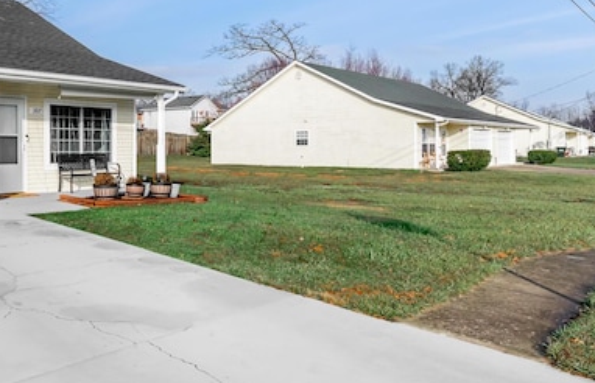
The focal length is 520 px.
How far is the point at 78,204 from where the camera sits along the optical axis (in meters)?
9.76

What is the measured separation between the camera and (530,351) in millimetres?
4101

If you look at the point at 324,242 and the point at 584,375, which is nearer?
the point at 584,375

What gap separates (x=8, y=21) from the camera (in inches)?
469

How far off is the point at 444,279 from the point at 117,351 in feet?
11.7

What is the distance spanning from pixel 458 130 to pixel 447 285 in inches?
1016

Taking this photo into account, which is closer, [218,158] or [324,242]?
[324,242]

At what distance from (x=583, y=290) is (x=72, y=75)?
936 centimetres

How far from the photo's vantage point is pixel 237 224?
8.24 m

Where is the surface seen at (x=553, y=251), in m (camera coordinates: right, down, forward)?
(3.39, 0.77, 7.76)

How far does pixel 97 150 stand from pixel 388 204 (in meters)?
7.06

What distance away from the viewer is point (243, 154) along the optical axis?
2976 centimetres

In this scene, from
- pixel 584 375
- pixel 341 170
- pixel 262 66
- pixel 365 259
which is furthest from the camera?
pixel 262 66

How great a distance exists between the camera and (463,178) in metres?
21.7

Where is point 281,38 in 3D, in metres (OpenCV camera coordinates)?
(-1.43, -13.30, 44.67)

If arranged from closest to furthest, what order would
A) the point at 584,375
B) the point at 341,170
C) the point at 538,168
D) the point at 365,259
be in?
the point at 584,375
the point at 365,259
the point at 341,170
the point at 538,168

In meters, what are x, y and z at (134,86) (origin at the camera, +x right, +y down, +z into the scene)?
(-3.76, -2.42, 11.57)

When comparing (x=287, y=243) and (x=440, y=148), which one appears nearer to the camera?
(x=287, y=243)

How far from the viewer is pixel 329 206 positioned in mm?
11651

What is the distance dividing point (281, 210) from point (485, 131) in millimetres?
25035

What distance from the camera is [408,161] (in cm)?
2506

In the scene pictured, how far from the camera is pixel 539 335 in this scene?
14.5 ft

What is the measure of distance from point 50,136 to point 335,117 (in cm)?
1734
